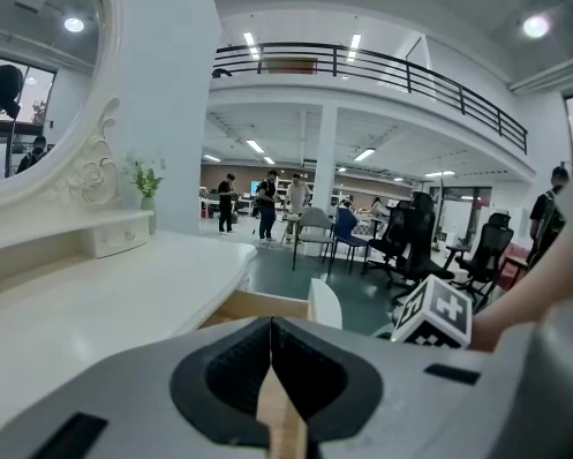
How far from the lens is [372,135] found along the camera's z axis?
343.1 centimetres

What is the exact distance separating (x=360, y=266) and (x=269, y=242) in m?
1.707

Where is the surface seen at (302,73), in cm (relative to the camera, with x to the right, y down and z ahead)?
(34.1, -265.4, 237.9)

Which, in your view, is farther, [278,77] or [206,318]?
[278,77]

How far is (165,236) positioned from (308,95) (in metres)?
2.904

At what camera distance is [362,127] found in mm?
3106

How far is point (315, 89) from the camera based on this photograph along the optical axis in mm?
2296

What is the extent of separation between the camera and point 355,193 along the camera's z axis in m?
4.367

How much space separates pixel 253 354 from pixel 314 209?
247.0 cm

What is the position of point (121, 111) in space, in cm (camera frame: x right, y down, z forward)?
(-47.5, -35.6, 31.8)

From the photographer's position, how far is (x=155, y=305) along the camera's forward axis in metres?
0.204

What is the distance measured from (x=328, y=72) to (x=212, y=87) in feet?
6.510

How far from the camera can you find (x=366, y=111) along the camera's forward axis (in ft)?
7.726

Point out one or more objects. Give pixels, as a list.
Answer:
- oval mirror [0,84]
- tabletop [70,315]

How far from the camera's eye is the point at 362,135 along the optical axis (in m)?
3.524

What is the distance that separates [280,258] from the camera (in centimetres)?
259.8

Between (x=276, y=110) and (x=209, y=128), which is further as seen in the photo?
(x=209, y=128)
